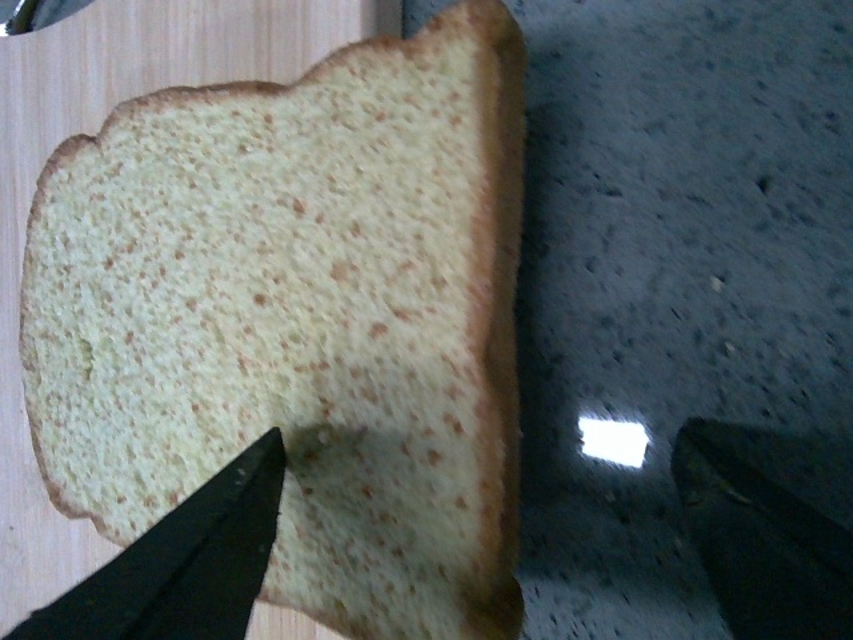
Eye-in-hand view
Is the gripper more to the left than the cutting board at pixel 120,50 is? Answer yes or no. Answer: no
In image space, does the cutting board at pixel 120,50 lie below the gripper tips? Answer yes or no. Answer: no
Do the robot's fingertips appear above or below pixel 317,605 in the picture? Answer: above
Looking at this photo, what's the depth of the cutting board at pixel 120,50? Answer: around 150 millimeters
